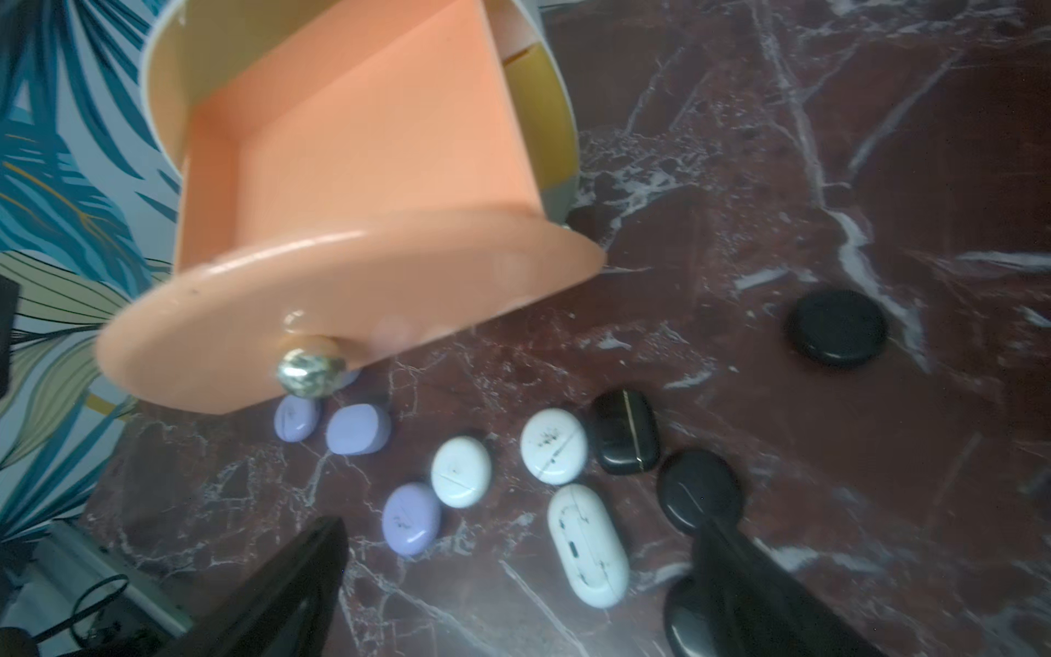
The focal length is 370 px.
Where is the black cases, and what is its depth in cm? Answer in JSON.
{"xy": [835, 327], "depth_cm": 23.0}
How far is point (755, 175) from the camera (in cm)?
29.6
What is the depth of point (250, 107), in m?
0.221
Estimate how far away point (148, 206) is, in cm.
57.2
